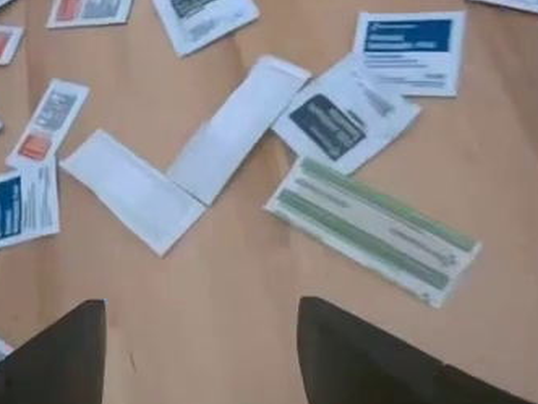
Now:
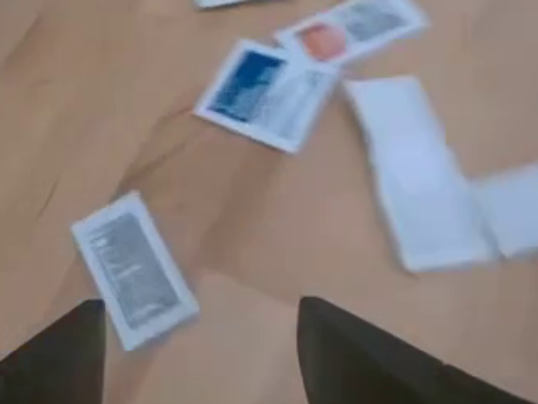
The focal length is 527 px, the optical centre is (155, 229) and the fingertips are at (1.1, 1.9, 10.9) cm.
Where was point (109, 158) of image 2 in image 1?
out of view
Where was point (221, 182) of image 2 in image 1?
[27, 282]
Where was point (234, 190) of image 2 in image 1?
[38, 281]
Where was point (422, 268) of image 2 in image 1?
[167, 248]
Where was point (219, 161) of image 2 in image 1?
[19, 269]
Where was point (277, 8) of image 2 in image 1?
out of view
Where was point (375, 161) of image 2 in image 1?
[102, 199]
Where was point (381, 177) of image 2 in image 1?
[111, 207]
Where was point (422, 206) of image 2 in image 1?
[147, 208]
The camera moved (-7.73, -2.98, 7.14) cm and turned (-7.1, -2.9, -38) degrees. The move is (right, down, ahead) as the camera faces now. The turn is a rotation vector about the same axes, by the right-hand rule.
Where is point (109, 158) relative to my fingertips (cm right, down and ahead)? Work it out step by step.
Match in image 1: out of view, so can't triangulate
Depth by eye ~ 23.8 cm
Right of the camera = (x - centre x) * depth / focal length = (109 - 155) * 23.8 / 527 = -2.1 cm
Down from the camera = (y - centre y) * depth / focal length = (158 - 229) * 23.8 / 527 = -3.2 cm
Offset = (right, down, depth) - fingertips = (-2.1, -3.2, 23.8) - (1.1, 1.9, 10.9) = (-3.2, -5.1, 12.9) cm
Between the fingers? no
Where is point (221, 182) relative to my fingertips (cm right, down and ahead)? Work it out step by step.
Match in image 1: (27, 282)
Lens distortion: small
With the camera's turn undone = (27, 282) rotated by (7.1, 2.9, 38) degrees = (68, 140)
Disparity in x = 68 - 221 = -153 px
Pixels from centre = 68 - 155 = -87 px
Depth = (focal length * move right - pixels from centre * move ahead) / disparity = (527 * (-7.73) - (-87) * 7.14) / (-153) = (-4073.71 - (-621.18)) / (-153) = -3452.53 / (-153) = 22.6 cm
Right of the camera = (x - centre x) * depth / focal length = (221 - 155) * 22.6 / 527 = 2.8 cm
Down from the camera = (y - centre y) * depth / focal length = (182 - 229) * 22.6 / 527 = -2.0 cm
Offset = (right, down, depth) - fingertips = (2.8, -2.0, 22.6) - (1.1, 1.9, 10.9) = (1.7, -3.9, 11.7) cm
Between the fingers? no
